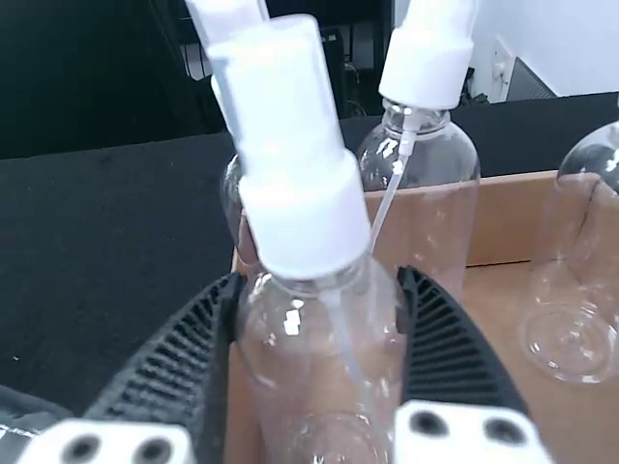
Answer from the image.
excess range of the spot at column 599, row 407 relative to the capped bottle near column 301, row 242 (cm): 6.0
nearer to lens (the spot at column 38, row 53 / the spot at column 119, row 241): spot at column 119, row 241
farther from lens, the spot at column 167, row 291 or the spot at column 314, row 211: spot at column 167, row 291
which farther the spot at column 151, row 321 or the spot at column 60, row 230: spot at column 60, row 230
distance the capped bottle near column 301, row 242 to the spot at column 167, row 291 (cm): 15.6
